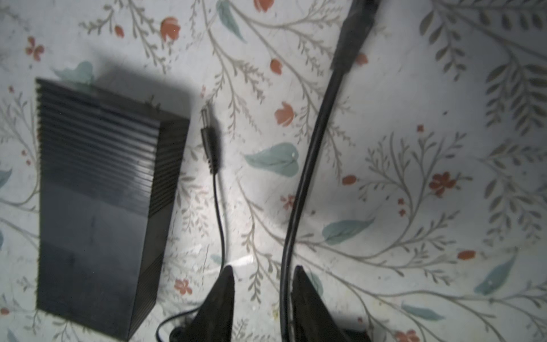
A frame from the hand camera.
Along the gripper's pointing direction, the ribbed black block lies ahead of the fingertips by 1.2 inches.
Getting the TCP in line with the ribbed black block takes 2.9 inches to the left and 2.1 inches up.
